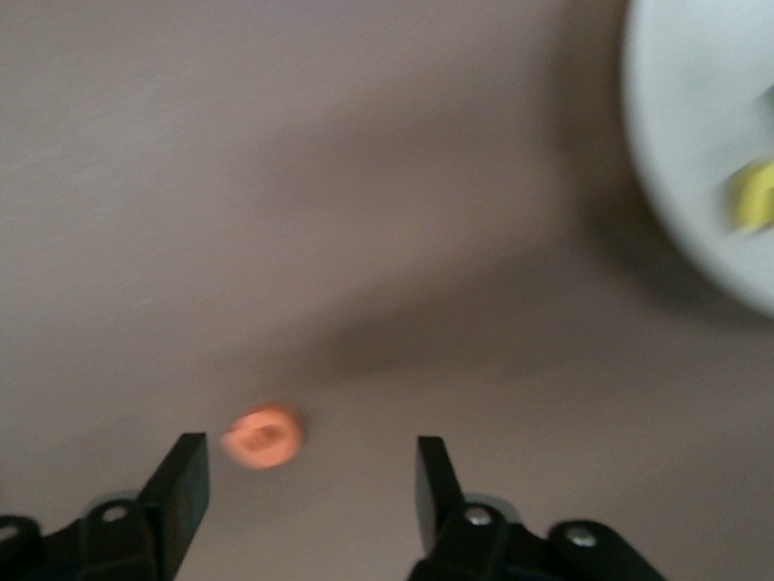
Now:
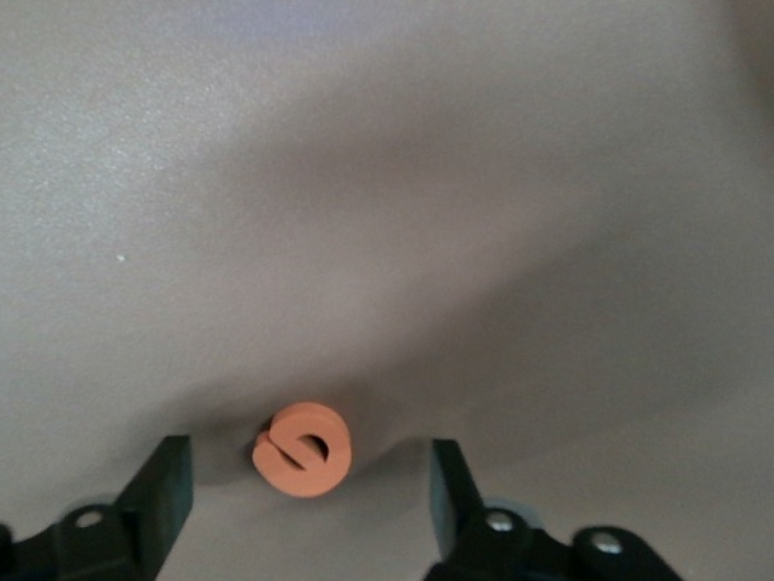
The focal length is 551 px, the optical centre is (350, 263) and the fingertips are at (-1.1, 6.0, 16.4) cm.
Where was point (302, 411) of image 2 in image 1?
[265, 409]
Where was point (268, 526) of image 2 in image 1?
[230, 496]
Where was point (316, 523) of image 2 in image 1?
[263, 495]
